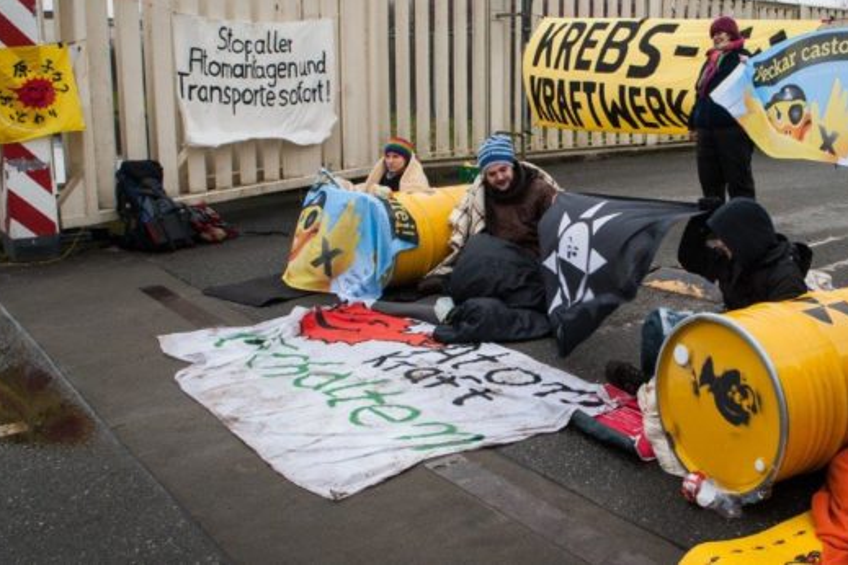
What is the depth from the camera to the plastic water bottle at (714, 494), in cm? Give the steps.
Edges: (681, 481), (741, 513)
True span across the view ≈ 26.7 cm
Apparent span = √((741 − 681)² + (513 − 481)²) = 68 px
Focal length ≈ 930 px
Distance from the camera = focal length × true span / apparent span = 930 × 26.7 / 68 = 365.2 cm
